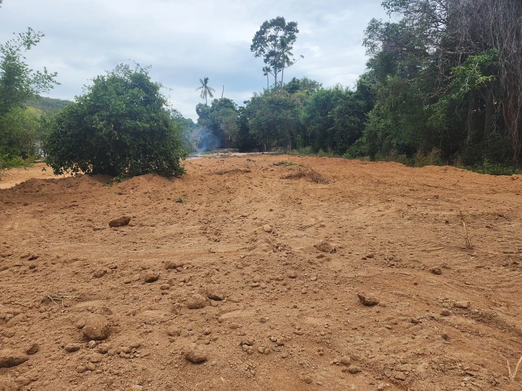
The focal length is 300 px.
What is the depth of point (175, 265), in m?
3.137
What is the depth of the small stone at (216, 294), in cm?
257.8
